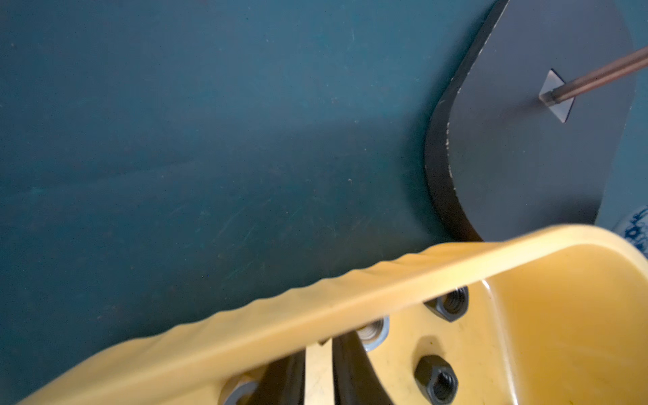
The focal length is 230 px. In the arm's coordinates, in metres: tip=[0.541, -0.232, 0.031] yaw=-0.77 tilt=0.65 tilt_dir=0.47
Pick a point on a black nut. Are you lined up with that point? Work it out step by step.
Black nut: pixel (435, 377)
Where the gripper would land if it went straight down: (314, 313)
Offset right in the image ≈ 0.058 m
Offset up in the image ≈ -0.029 m
Image right, in the arm's axes = (cos(yaw), sin(yaw)) = (cos(-0.77), sin(-0.77)) = (0.718, -0.696)
Image up, in the arm's axes = (-sin(yaw), cos(yaw)) = (0.696, 0.718)
Move = offset right · image right + offset up · image up = 0.058 · (0.718, -0.696) + (-0.029) · (0.696, 0.718) = (0.021, -0.061) m
New position = tip + move = (0.541, -0.232) + (0.021, -0.061) = (0.562, -0.293) m
Distance to move = √(0.021² + (-0.061)²) = 0.065 m
Lined up (within 0.02 m)? 0.065 ≥ 0.02, so no
